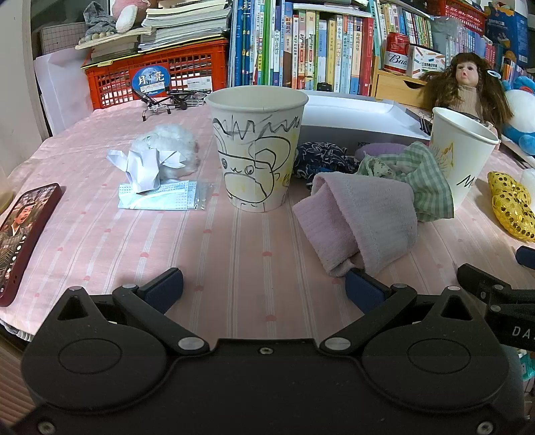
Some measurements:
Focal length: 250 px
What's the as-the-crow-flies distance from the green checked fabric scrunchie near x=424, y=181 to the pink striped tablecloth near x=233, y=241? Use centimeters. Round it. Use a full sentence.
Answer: The green checked fabric scrunchie near x=424, y=181 and the pink striped tablecloth near x=233, y=241 are 15cm apart.
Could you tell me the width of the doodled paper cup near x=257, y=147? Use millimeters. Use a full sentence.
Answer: Side to side, the width of the doodled paper cup near x=257, y=147 is about 61mm.
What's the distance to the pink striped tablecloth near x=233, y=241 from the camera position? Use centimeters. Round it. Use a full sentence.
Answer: The camera sees the pink striped tablecloth near x=233, y=241 at a depth of 18cm.
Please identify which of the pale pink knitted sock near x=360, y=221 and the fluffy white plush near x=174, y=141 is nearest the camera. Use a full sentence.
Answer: In the depth comparison of the pale pink knitted sock near x=360, y=221 and the fluffy white plush near x=174, y=141, the closer one is the pale pink knitted sock.
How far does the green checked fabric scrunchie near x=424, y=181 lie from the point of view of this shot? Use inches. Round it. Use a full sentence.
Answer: The distance from the camera to the green checked fabric scrunchie near x=424, y=181 is 6in.
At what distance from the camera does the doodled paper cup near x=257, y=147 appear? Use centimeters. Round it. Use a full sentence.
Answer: The depth of the doodled paper cup near x=257, y=147 is 16cm.
